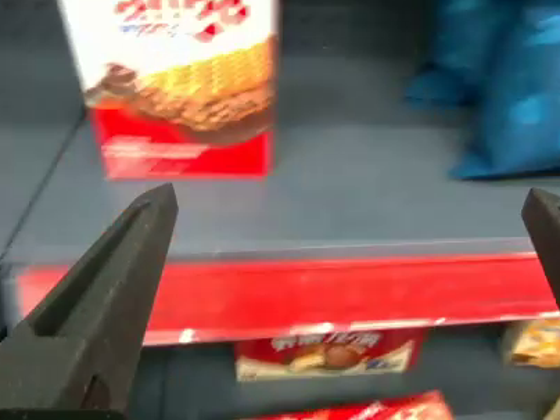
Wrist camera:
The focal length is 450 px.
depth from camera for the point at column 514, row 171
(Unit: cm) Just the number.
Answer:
29.8
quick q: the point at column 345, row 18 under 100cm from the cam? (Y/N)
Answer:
Y
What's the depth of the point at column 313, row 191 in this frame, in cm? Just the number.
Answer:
30.2
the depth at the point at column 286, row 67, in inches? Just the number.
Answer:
18.6
